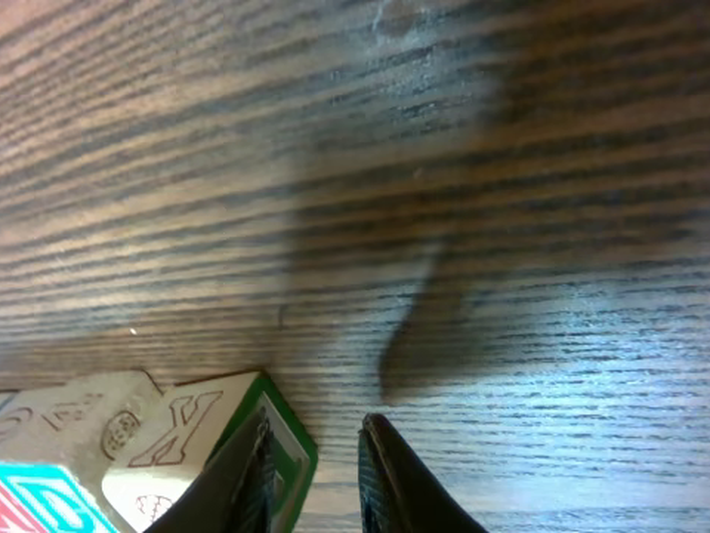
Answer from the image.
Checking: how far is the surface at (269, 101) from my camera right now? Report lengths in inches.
Approximately 2.9 inches
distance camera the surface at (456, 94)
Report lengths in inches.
Approximately 2.7 inches
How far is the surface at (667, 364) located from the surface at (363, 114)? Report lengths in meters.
Approximately 0.063 meters
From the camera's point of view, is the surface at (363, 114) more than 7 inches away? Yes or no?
No
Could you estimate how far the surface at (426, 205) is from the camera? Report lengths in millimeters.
Approximately 77 millimeters
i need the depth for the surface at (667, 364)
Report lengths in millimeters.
Approximately 81 millimeters
